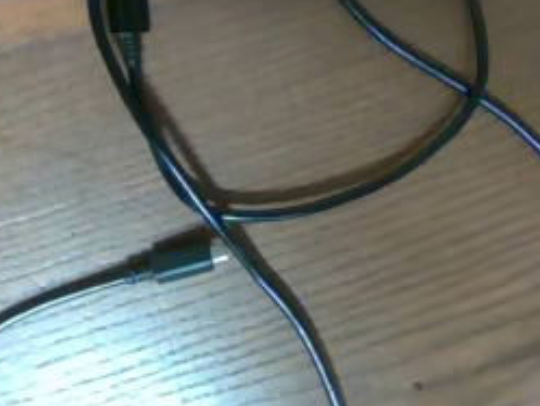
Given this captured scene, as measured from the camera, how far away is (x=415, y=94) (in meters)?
0.262

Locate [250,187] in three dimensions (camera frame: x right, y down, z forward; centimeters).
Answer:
(-0.7, -0.6, 25.7)

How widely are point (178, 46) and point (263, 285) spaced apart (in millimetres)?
92

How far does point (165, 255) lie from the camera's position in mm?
254

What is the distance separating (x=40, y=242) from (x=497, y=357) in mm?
178

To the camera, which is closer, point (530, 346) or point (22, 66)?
point (22, 66)

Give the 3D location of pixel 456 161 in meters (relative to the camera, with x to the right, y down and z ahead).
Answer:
(0.070, -0.016, 0.268)

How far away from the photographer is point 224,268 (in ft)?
0.853

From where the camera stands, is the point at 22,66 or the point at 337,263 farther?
the point at 337,263

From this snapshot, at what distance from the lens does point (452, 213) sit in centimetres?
27.0

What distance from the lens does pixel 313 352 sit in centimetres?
26.7

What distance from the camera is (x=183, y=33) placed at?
247 millimetres

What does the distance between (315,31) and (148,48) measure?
61mm

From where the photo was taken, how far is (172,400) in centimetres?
26.3

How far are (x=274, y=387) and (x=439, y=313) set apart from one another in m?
0.068

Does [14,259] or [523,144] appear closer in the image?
[14,259]

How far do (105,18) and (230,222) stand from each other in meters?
0.085

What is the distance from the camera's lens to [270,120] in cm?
25.6

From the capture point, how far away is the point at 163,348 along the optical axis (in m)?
0.260

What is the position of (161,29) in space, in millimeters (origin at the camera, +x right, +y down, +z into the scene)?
(-39, -62, 246)

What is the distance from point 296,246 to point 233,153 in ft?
0.137
